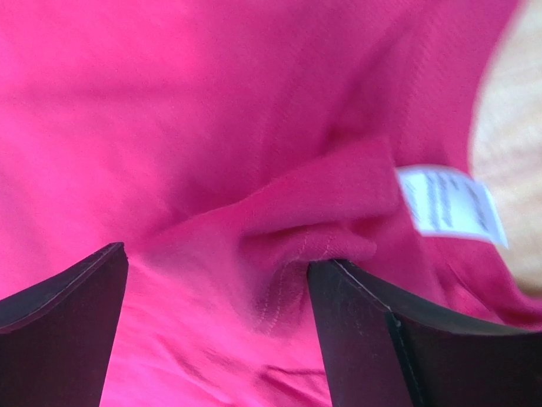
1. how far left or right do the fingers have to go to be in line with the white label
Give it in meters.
Right: 0.082 m.
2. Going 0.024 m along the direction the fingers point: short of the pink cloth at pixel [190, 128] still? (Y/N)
Y.
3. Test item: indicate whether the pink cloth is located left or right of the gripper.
Left.
